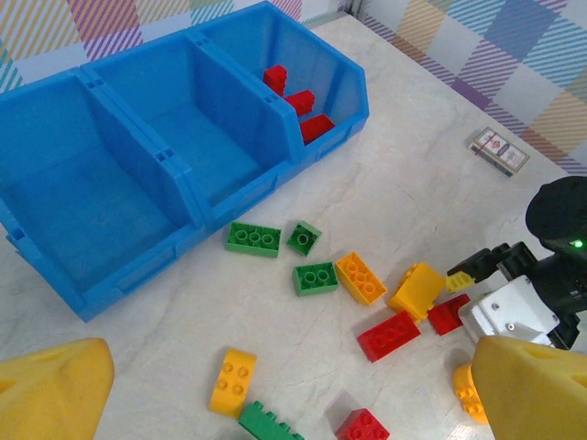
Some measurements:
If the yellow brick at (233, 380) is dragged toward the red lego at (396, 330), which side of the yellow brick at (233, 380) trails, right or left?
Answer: Left.
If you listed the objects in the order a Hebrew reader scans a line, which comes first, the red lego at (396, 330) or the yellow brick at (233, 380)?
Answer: The red lego.
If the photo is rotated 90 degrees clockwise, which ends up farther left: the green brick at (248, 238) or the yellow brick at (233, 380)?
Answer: The yellow brick.
